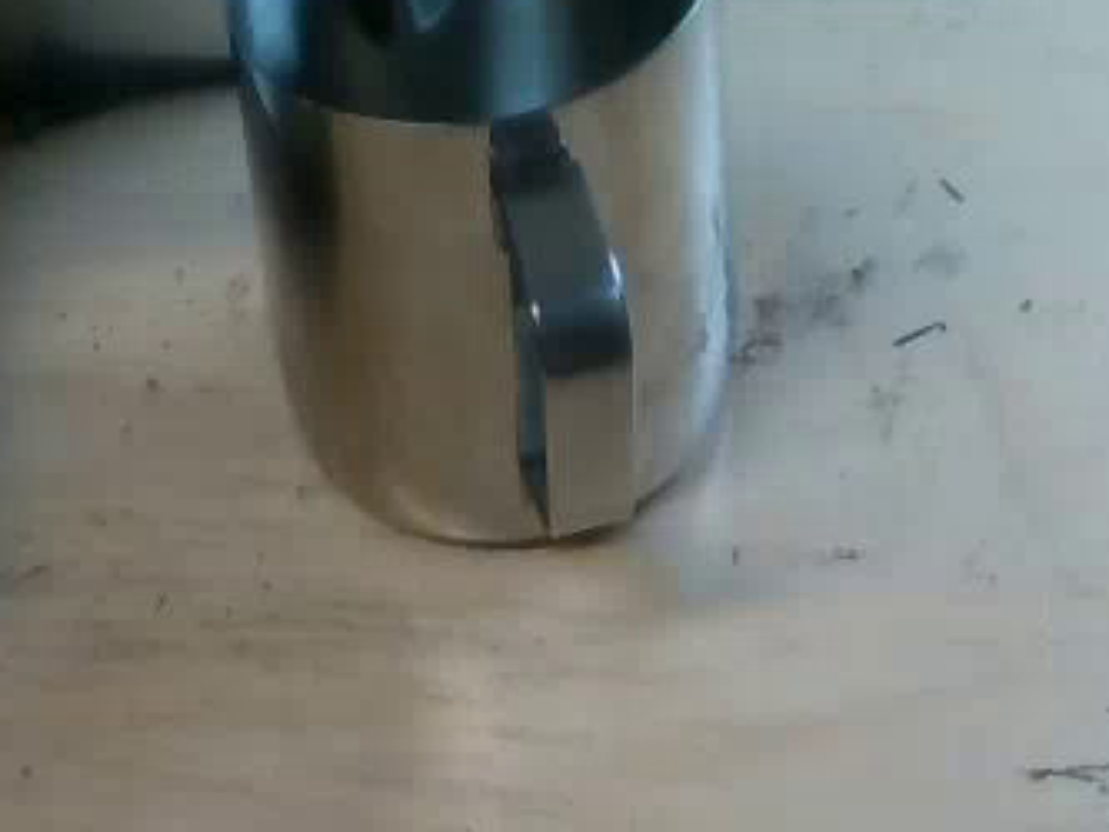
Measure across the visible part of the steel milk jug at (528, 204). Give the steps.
Real span ≈ 7.1 cm
Endpoints: (260, 216), (722, 196)
Span in pixels = √((722 - 260)² + (216 - 196)²) = 462 px
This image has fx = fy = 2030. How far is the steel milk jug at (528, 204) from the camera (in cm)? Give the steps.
Depth = focal length × real span / span in pixels = 2030 × 7.1 / 462 = 31.2 cm
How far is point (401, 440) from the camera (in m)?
0.331
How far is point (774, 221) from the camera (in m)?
0.382
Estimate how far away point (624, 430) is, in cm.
28.2
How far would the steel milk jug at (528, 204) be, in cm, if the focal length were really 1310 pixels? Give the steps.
Depth = focal length × real span / span in pixels = 1310 × 7.1 / 462 = 20.1 cm
